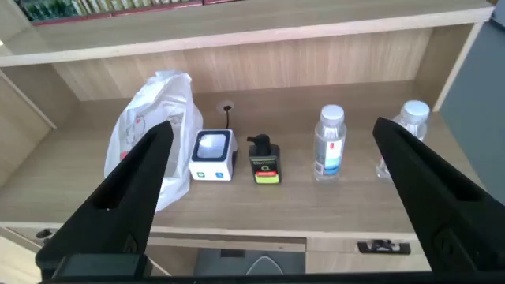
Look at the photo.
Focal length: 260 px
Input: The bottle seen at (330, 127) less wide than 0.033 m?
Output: No
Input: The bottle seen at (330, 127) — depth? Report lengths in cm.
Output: Around 44.3 cm
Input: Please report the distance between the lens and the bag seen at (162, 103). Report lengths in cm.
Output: Around 72.4 cm
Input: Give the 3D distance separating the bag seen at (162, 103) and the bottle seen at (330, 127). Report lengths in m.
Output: Around 0.488 m
